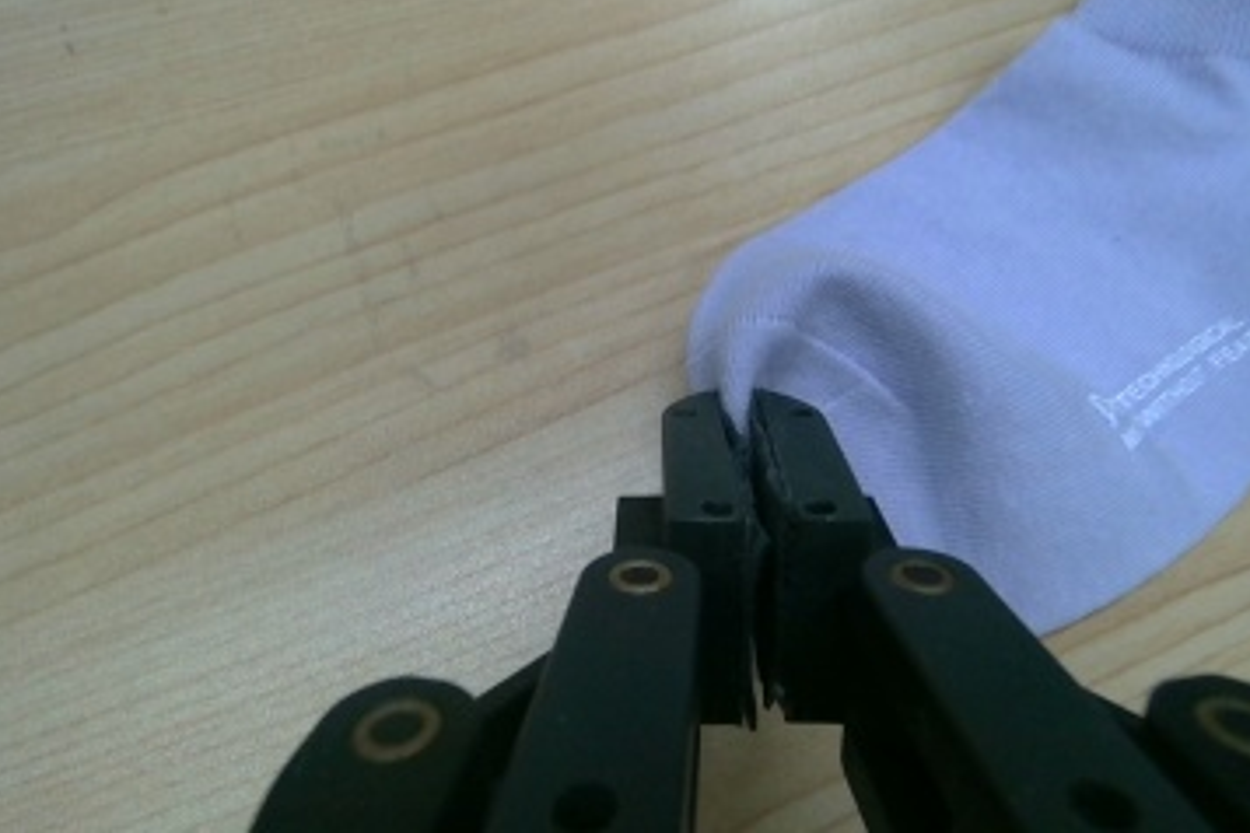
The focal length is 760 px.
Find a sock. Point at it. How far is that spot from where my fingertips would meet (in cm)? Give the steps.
Where the fingertips would meet: pixel (723, 463), depth ≈ 11.4 cm
Sock: pixel (1069, 316), depth ≈ 12.6 cm
Forward = object depth − fingertip depth = 12.6 − 11.4 = 1.2 cm
Right of the fingertips ≈ 5.9 cm
Down from the fingertips ≈ -2.4 cm
Total distance = √(forward² + right² + down²) = √(1.2² + 5.9² + (-2.4)²) = 6.5 cm
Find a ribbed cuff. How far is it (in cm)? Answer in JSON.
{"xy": [1227, 33], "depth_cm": 14.7}
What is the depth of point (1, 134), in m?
0.142
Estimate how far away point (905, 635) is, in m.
0.062
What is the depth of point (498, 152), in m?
0.144
